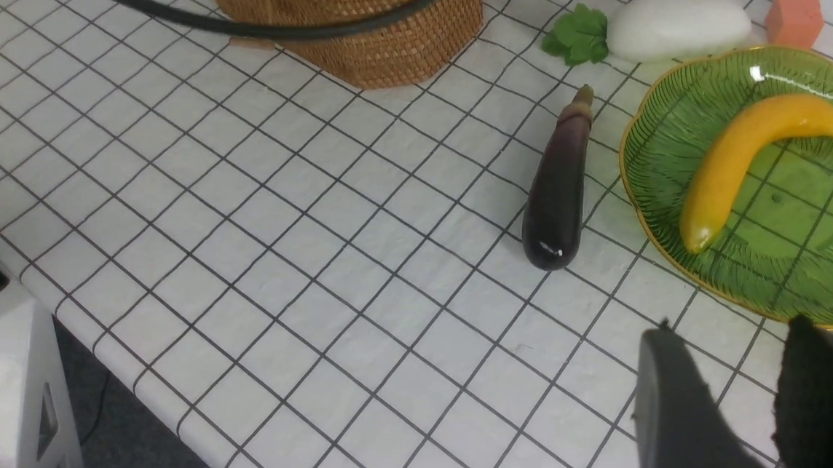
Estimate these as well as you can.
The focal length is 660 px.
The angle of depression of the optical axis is 59°.
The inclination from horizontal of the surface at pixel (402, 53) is 85°.
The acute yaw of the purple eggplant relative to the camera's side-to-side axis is 78°.
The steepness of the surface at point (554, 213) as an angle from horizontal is 3°.
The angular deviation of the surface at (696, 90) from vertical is 40°.
